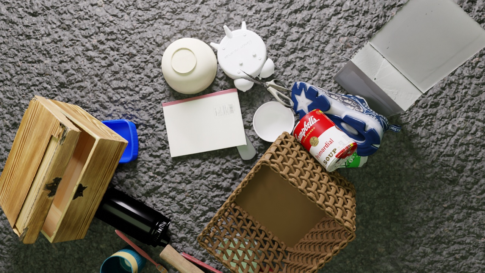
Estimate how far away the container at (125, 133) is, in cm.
92.4
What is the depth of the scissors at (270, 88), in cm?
85.6
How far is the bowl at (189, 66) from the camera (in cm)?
90.5
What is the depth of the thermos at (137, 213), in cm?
90.3
